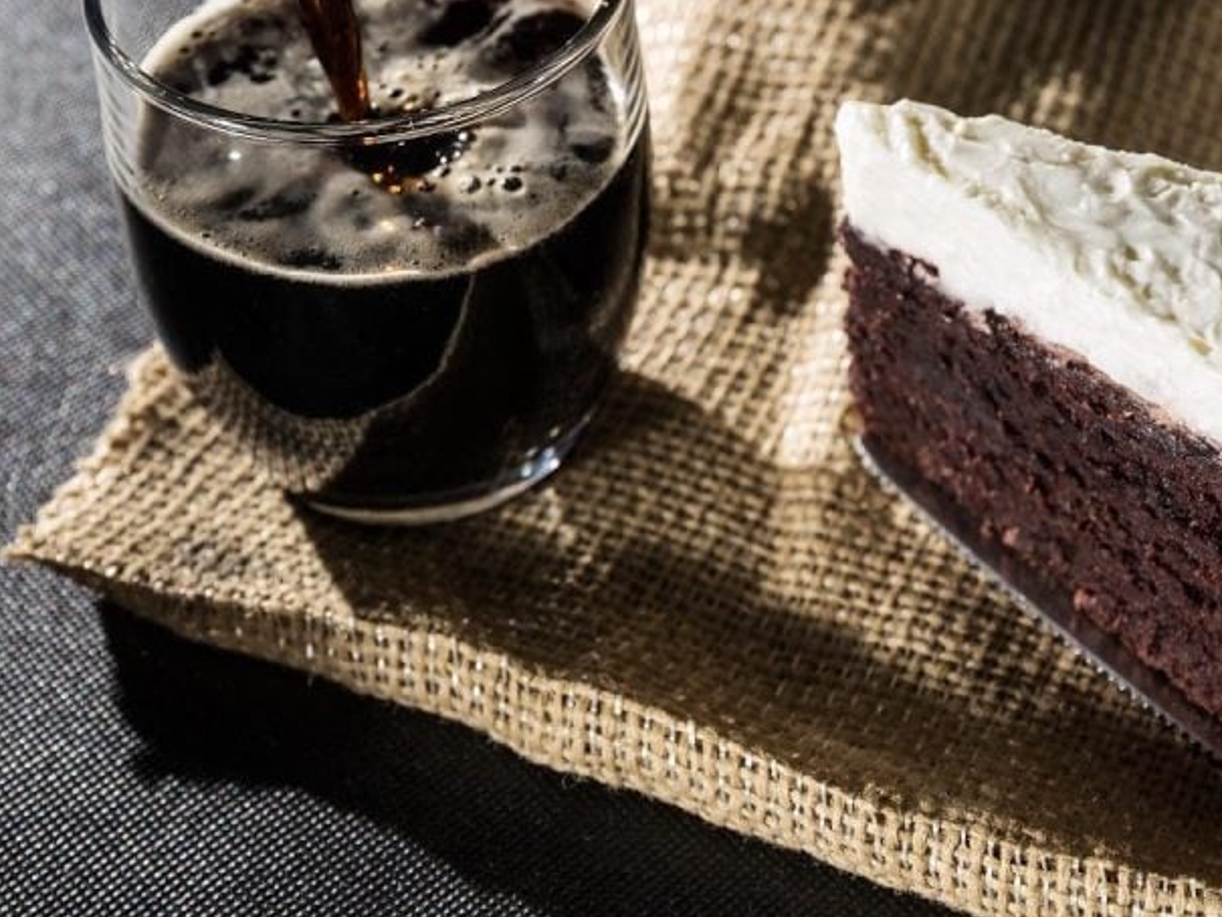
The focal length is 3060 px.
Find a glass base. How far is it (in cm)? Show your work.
Location: (457, 499)
Edge pixels: (297, 501), (580, 437)
Size in the image = sqrt((580 - 297)^2 + (501 - 437)^2) = 290 px
Real size ≈ 4.6 cm
Distance = focal length * real size / size in the image = 3060 * 4.6 / 290 = 48.5 cm
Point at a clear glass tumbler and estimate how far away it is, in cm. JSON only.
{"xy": [344, 247], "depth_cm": 43.2}
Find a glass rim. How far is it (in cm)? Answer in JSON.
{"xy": [382, 124], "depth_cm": 42.1}
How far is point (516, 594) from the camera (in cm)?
47.3
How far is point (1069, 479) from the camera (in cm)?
45.4
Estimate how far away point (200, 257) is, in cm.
43.6
